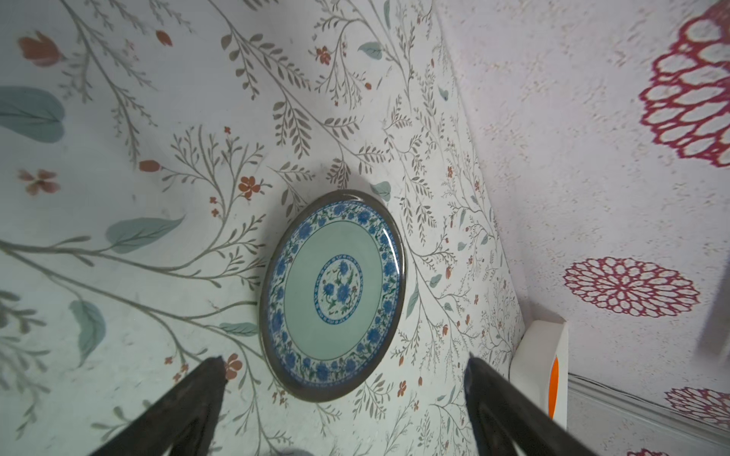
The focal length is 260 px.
Which object, the surface at [66, 300] or the surface at [314, 314], has more distance to the camera?
=> The surface at [314, 314].
Which object, the surface at [57, 101] or the surface at [199, 433], has more distance to the camera?
=> The surface at [57, 101].
Which object, the surface at [89, 312] or the surface at [535, 260], has more distance to the camera?
=> The surface at [535, 260].
At what distance from the camera does the surface at [66, 239] appear?
=> 11.1 cm.
So how far is the surface at [314, 314] from the surface at [57, 101]?
=> 17.5 cm.
how far apart the surface at [89, 312] and the surface at [199, 433]
=> 8.3 cm.
